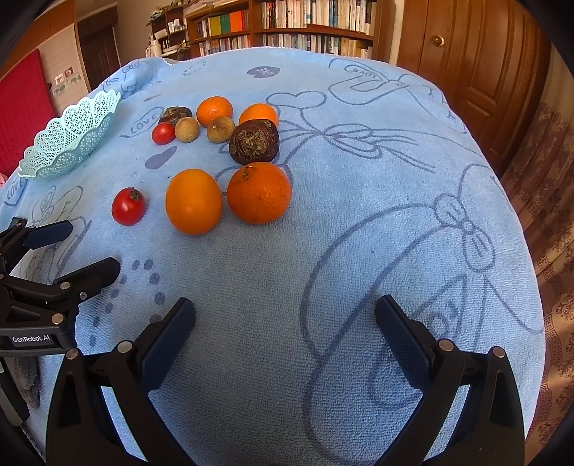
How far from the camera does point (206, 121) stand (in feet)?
0.653

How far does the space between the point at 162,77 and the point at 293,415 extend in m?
0.646

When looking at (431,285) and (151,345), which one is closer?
(151,345)

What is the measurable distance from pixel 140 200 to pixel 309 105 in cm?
20.8

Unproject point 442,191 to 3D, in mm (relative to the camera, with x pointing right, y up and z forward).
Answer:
(137, 39, 155)

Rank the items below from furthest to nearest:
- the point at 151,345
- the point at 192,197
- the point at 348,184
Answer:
the point at 348,184 > the point at 192,197 > the point at 151,345

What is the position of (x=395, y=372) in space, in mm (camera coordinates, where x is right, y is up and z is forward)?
(55, -68, 85)

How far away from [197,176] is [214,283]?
0.063 m

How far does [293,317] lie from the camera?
10.6cm

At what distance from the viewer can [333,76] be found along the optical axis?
0.304m

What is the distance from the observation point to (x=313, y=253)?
12.5 cm

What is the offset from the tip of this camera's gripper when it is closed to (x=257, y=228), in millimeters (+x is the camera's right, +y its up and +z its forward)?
(-18, 41, 6)

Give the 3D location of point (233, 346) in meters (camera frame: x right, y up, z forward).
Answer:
(-0.025, -0.054, 0.097)

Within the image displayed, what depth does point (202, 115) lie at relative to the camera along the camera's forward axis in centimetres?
19.6

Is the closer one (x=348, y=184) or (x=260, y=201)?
(x=260, y=201)

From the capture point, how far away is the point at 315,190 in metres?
0.153

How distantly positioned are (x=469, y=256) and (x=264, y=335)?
14.8 cm

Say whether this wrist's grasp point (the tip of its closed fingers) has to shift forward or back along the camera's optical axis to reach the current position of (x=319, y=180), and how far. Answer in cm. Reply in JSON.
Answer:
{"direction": "forward", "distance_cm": 3.0}

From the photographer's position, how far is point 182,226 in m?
0.118

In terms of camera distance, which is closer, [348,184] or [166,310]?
[166,310]

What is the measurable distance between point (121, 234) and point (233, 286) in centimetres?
10.3

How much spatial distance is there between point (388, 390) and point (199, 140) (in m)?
0.251

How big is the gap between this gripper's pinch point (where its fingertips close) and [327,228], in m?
0.048

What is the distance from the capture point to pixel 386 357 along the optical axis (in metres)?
0.090

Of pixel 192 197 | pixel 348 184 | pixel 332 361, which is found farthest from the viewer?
pixel 348 184

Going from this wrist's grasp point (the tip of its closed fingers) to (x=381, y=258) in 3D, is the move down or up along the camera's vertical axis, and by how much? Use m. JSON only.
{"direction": "up", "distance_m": 0.023}

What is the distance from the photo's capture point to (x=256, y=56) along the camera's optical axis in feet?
1.220
